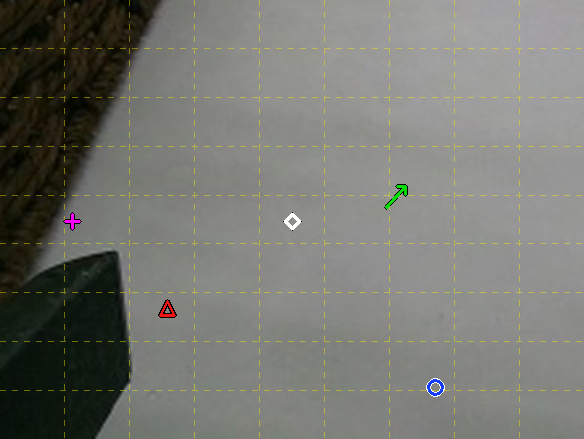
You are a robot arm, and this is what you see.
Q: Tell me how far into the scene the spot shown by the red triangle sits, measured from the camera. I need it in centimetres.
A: roughly 14.9 cm
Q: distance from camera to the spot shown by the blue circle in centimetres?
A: roughly 13.5 cm
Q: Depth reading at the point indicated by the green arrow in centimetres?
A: roughly 16.9 cm
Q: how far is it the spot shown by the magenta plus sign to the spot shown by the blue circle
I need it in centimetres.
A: roughly 10.7 cm
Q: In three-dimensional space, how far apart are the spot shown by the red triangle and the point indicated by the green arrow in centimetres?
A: roughly 7.6 cm
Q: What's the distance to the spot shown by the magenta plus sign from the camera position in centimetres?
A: roughly 16.4 cm
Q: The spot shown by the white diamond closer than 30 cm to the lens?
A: yes
